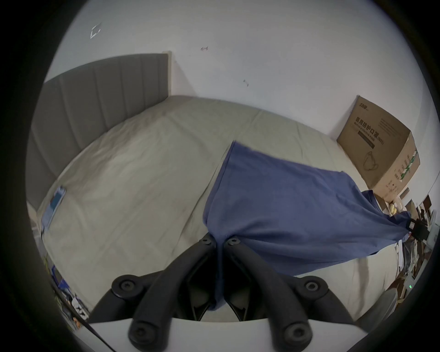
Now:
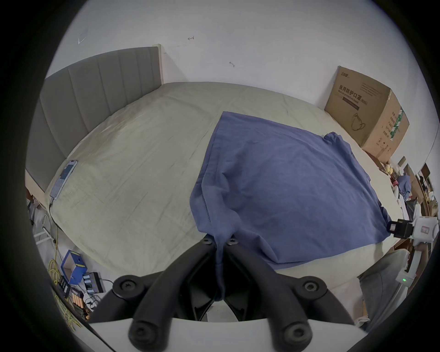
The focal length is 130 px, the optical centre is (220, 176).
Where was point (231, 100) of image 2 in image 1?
[241, 131]
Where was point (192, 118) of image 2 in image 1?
[191, 160]
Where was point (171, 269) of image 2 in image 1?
on the gripper
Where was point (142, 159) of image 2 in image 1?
[128, 219]
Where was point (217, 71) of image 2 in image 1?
[228, 89]
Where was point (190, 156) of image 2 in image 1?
[183, 228]
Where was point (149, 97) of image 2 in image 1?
[151, 113]
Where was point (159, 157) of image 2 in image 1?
[147, 221]
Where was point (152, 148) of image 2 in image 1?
[140, 205]
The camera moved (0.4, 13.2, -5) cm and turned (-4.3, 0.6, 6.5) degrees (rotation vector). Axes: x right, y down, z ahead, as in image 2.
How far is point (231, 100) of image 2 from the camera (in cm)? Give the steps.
In image 1: (241, 131)
Lens distortion: too large to triangulate
Estimated depth ≈ 55.1 cm
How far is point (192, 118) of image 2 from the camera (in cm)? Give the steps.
In image 1: (191, 160)
Lens distortion: too large to triangulate
Estimated depth ≈ 39.9 cm
